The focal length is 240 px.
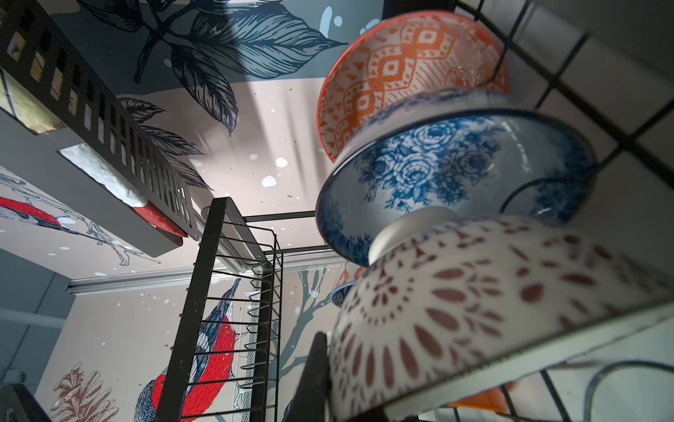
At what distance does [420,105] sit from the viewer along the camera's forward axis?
84 mm

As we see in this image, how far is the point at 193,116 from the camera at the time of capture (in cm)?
36.6

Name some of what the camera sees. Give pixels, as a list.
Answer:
- white lattice bowl (474,303)

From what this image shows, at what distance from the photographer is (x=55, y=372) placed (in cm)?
64.7

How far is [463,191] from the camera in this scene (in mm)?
155

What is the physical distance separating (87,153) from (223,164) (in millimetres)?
247

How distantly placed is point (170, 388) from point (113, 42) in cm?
35.5

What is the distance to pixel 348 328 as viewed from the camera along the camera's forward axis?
2.81 inches

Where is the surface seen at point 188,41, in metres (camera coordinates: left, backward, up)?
(0.178, -0.287, 0.189)

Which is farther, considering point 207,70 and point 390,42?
point 207,70

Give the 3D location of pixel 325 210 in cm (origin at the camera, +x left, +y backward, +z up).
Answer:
(0.5, -12.2, -0.1)

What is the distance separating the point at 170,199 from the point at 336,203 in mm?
292

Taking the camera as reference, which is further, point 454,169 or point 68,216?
point 68,216

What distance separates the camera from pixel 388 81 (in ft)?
0.480

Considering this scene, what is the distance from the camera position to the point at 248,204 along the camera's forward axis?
550 mm

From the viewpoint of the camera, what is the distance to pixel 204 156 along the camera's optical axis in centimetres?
43.0

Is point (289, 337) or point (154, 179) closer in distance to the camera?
point (154, 179)

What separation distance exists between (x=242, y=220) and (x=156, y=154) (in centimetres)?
15.8
